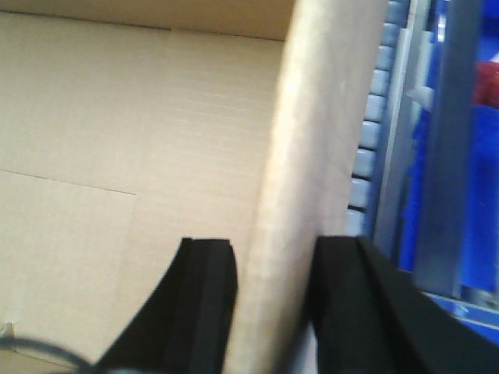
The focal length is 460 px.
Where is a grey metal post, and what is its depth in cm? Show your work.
Position in the image: (453, 121)
Endpoints: (431, 114), (471, 117)
Size in pixels = sqrt((471 - 431)^2 + (117 - 114)^2) = 40 px
Physical size: about 3.6 cm
Depth = focal length * physical size / size in pixels = 460 * 3.6 / 40 = 41.4 cm
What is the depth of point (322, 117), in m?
0.095
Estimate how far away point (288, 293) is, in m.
0.089
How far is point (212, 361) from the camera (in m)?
0.069
